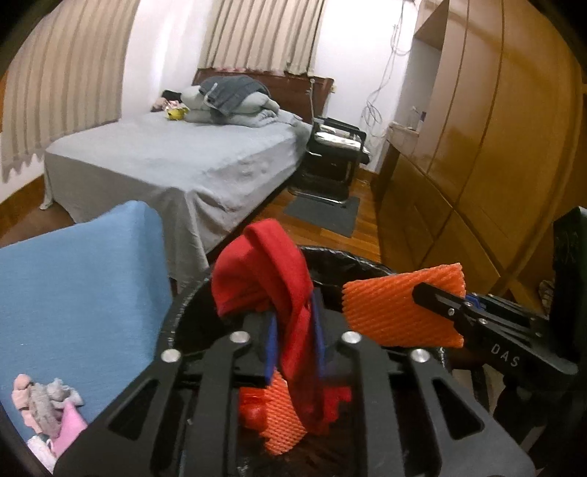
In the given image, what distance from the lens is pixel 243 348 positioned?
6.9 cm

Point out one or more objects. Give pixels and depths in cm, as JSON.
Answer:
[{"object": "red cloth", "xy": [264, 279], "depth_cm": 8.8}, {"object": "black bin", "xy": [183, 308], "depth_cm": 21.0}, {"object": "bed", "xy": [176, 161], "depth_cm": 68.7}]

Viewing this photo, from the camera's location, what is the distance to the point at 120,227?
30.5 centimetres

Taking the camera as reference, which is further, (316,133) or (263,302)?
(316,133)

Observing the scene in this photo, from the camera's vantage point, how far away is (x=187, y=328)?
205 mm

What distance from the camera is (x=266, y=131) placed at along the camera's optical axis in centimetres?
141.3

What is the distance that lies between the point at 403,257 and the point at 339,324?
3.360ft

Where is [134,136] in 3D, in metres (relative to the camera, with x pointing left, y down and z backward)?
(0.957, -0.621, -0.978)

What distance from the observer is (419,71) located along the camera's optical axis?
1.55m

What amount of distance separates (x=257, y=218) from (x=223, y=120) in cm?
80.4

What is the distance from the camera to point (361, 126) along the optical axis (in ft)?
7.05

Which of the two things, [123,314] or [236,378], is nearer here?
[236,378]

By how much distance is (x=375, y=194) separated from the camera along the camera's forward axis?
206.4cm

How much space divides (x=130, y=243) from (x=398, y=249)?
3.672 ft

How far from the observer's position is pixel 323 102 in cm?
206.0

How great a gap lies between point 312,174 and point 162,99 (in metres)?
2.30

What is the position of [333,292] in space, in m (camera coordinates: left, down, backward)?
(-0.060, 0.080, -0.342)

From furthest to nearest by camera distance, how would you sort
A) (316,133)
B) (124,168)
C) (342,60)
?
(342,60) > (316,133) > (124,168)
